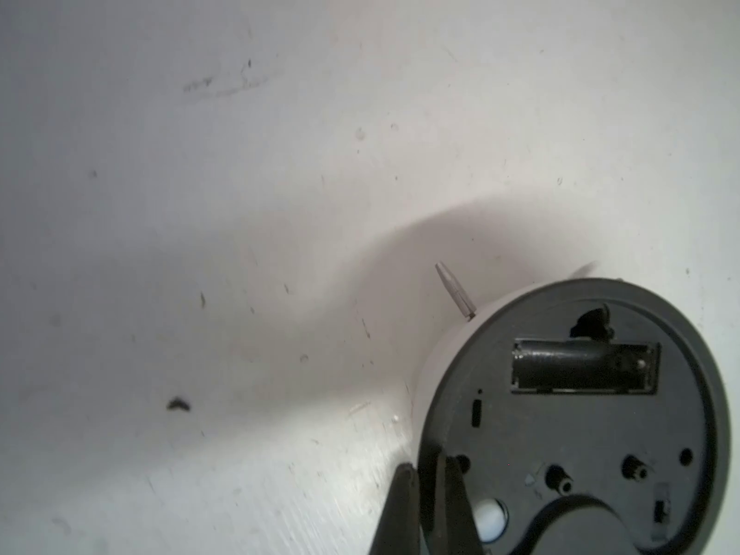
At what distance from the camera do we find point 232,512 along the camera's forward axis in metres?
0.136

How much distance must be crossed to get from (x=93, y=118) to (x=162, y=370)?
9.7cm

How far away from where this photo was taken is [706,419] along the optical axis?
102mm

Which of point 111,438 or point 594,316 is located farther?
point 111,438

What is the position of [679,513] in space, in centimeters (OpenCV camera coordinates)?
(11.6, 8.3, 10.1)

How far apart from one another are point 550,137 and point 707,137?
93mm

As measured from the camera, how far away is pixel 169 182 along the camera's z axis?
5.37 inches

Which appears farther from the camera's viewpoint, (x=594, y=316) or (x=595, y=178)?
(x=595, y=178)

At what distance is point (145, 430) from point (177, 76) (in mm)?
137

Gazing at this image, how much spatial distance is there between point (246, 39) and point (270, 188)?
5.8cm

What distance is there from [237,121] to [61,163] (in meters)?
0.067

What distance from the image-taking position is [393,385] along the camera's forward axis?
5.56 inches

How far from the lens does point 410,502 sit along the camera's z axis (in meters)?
0.071

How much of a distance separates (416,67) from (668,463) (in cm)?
18.1

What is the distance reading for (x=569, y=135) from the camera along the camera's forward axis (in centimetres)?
15.0

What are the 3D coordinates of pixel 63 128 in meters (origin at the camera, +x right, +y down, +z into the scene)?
(-0.117, -0.053, 0.134)

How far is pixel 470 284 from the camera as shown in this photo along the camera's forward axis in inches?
5.67

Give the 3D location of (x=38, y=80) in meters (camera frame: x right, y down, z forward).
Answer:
(-0.125, -0.069, 0.134)

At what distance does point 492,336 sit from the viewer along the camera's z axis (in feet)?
0.328

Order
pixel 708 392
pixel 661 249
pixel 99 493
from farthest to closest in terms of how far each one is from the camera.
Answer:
pixel 661 249 > pixel 99 493 > pixel 708 392

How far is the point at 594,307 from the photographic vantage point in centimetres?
10.2

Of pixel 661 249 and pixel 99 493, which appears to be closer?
pixel 99 493

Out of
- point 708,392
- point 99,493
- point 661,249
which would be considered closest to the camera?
point 708,392
